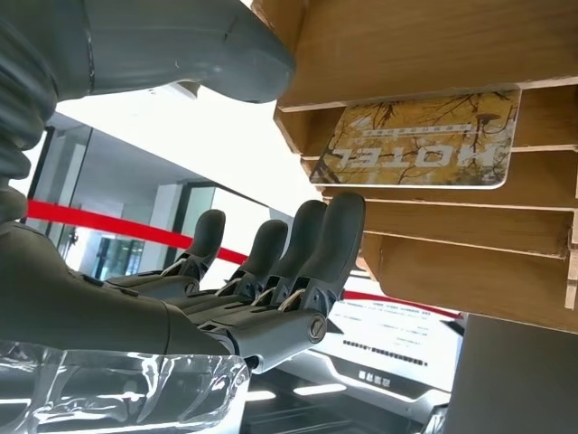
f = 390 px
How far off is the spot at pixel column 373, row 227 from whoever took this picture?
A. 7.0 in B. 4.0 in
A.
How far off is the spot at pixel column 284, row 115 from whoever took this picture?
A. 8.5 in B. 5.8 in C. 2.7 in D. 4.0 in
B.
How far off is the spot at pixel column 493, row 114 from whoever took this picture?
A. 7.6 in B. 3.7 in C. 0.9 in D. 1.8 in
B.
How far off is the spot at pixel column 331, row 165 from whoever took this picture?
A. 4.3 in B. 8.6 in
A.
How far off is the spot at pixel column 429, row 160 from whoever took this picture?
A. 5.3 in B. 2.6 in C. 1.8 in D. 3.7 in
D.
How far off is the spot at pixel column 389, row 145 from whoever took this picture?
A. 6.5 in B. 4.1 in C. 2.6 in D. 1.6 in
B.
